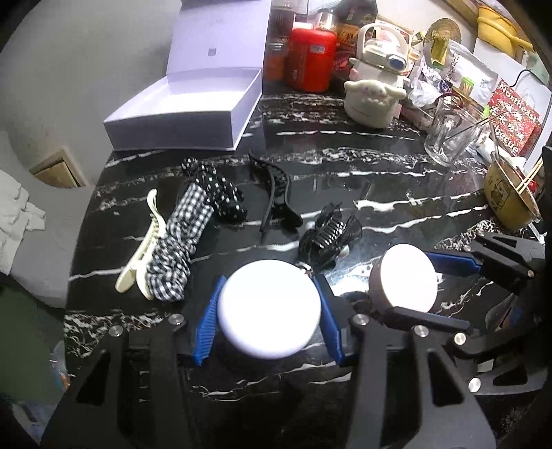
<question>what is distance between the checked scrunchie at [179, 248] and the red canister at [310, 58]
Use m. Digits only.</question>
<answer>0.445</answer>
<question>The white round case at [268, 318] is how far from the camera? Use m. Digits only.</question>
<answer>0.085</answer>
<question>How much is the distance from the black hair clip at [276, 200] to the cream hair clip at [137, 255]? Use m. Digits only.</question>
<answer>0.133</answer>
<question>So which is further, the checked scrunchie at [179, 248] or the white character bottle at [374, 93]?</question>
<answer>white character bottle</answer>
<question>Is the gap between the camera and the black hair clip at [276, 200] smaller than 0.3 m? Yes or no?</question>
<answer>Yes.</answer>
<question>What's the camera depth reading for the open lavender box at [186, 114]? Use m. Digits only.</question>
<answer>0.228</answer>
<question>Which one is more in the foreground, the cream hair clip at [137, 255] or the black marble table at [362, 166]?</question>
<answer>cream hair clip</answer>
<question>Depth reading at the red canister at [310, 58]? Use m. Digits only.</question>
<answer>0.347</answer>
